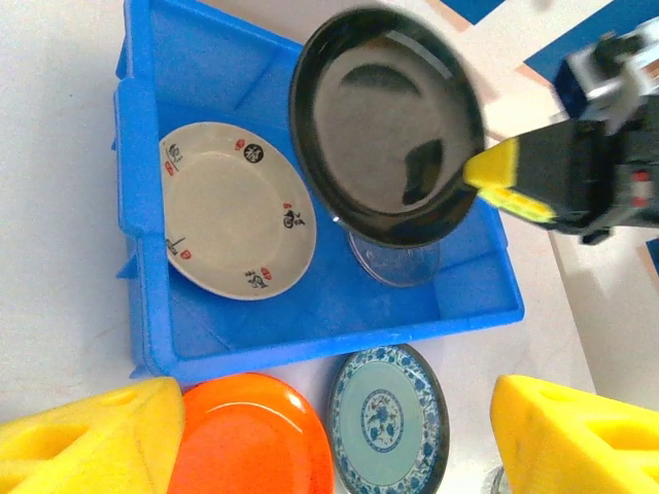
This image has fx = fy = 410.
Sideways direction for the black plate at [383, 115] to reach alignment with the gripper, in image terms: left.
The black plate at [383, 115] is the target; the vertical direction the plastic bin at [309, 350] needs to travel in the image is up.
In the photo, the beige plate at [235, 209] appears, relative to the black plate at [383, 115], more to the left.
